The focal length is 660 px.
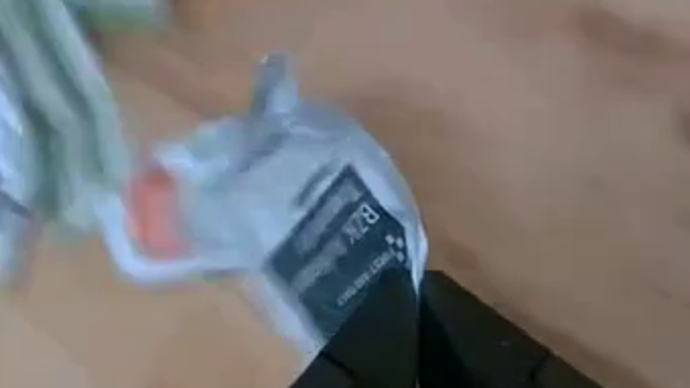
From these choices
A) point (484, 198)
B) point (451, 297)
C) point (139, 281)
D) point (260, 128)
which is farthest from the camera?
point (139, 281)

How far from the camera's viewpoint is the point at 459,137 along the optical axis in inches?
4.52

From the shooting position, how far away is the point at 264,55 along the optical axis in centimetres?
13.9

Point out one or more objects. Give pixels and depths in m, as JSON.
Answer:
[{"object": "white packet", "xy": [287, 230], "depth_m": 0.134}]

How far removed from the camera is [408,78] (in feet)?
0.39

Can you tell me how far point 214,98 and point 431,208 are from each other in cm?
5.9

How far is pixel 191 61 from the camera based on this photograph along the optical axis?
0.15 m

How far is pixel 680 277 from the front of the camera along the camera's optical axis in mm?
96

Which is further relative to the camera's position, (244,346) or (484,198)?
(244,346)

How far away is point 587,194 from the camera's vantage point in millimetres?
103

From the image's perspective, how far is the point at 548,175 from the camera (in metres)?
0.11

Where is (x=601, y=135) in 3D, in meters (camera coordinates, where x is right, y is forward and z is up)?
(0.040, 0.101, 0.009)

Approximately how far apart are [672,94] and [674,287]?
0.03 meters

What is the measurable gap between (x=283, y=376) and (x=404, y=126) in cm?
6.4

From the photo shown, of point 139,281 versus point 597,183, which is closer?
point 597,183

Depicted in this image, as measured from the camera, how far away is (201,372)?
0.16 metres

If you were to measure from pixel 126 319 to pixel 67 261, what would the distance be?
0.095 ft

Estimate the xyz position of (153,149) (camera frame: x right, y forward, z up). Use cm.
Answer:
(-4.7, 16.3, 1.1)
